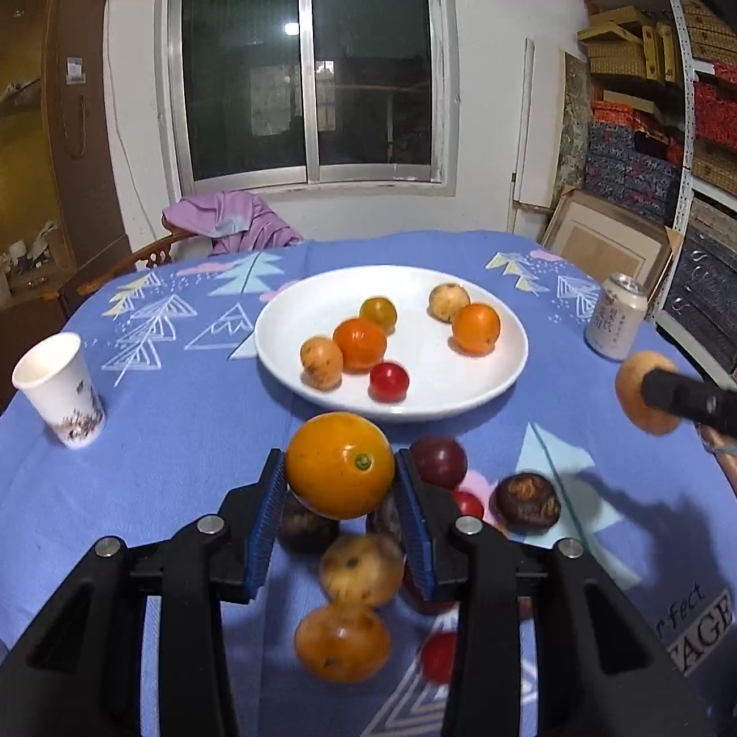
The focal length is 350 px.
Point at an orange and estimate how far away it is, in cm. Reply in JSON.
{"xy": [338, 456], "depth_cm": 10.2}
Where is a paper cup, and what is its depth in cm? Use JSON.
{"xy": [52, 375], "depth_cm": 19.9}
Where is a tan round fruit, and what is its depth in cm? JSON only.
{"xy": [628, 377], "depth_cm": 12.5}
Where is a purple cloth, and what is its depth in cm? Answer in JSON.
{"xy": [237, 221], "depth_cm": 97.7}
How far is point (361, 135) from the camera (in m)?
1.20
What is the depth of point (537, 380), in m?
0.30
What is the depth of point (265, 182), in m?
1.29
